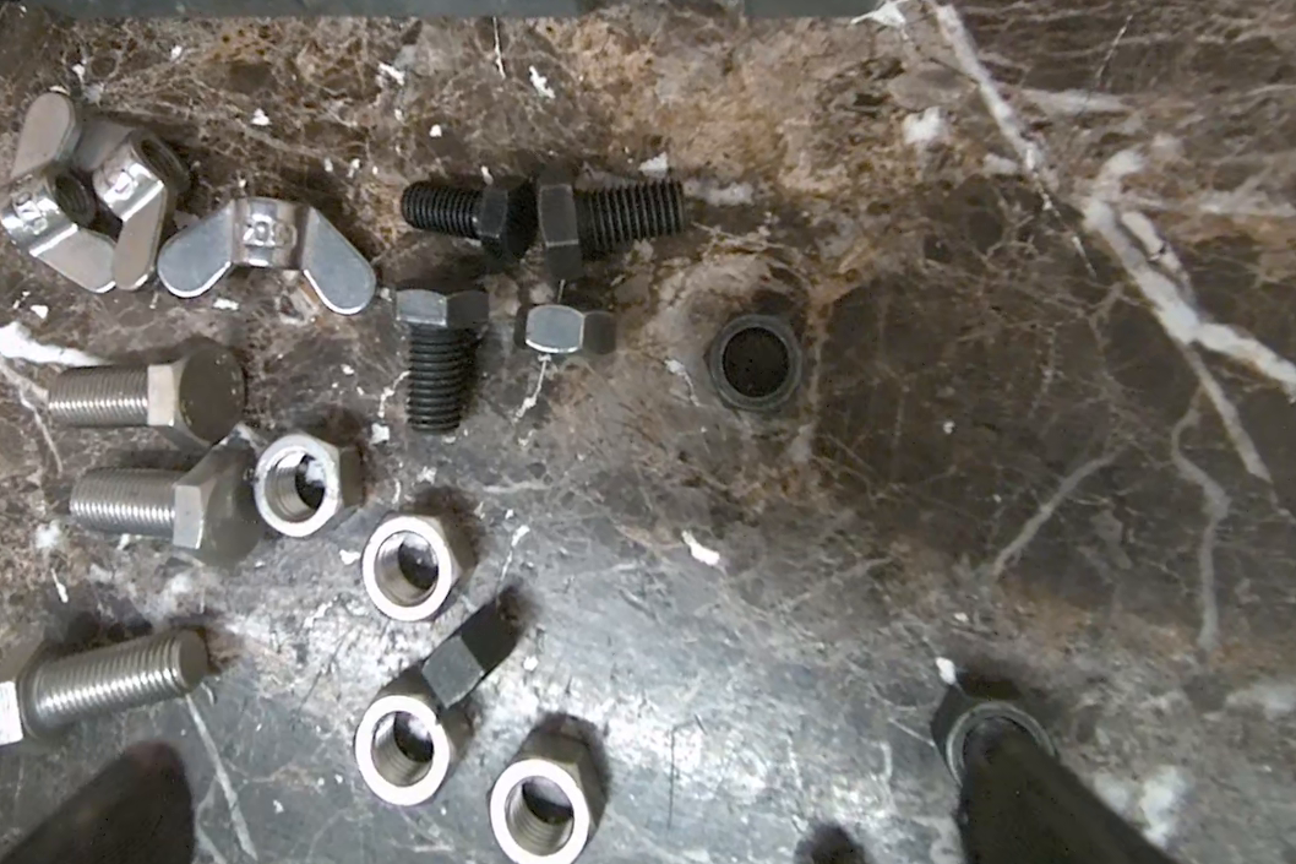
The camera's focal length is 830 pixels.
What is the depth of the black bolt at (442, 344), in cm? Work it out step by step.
Physical size ≈ 3.3 cm
Opposite edges: (442, 291), (442, 432)
Size in the image = 432 - 291 = 141 px
Depth = focal length * physical size / size in the image = 830 * 3.3 / 141 = 19.4 cm
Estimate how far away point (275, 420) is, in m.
0.222
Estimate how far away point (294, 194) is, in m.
0.225
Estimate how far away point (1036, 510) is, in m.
0.180
